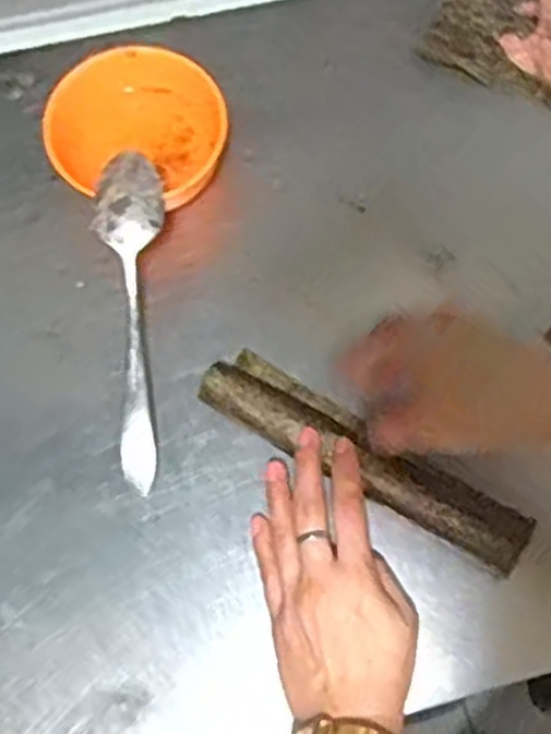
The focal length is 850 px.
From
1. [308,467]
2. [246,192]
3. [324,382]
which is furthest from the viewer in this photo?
[246,192]

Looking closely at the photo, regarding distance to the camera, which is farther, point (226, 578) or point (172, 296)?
point (172, 296)

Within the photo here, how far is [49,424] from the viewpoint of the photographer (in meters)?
0.52

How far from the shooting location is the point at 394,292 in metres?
0.54

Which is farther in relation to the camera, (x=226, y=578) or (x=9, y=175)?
(x=9, y=175)

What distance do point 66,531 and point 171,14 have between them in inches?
14.38

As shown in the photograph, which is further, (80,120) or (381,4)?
(381,4)

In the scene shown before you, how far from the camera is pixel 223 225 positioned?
56.9 centimetres

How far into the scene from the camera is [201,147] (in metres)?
0.58

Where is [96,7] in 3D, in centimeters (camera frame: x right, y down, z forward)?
(-12.2, -24.8, 64.9)

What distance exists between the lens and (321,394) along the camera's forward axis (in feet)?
1.69

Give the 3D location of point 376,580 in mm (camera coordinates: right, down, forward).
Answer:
(53, 112, 437)

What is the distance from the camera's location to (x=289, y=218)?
567 mm

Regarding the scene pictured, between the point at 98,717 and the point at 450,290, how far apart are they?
12.88 inches

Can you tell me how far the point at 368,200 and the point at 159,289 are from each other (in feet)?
0.48

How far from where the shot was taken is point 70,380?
533mm

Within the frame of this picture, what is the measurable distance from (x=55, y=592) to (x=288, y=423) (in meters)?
0.16

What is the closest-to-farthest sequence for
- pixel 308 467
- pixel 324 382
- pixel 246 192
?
pixel 308 467 < pixel 324 382 < pixel 246 192

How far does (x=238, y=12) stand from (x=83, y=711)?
46.9 cm

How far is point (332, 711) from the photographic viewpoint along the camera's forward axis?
411 millimetres

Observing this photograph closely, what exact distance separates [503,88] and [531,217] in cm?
9.8

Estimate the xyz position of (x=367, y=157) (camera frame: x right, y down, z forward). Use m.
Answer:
(0.061, -0.135, 0.576)

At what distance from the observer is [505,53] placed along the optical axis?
599 mm
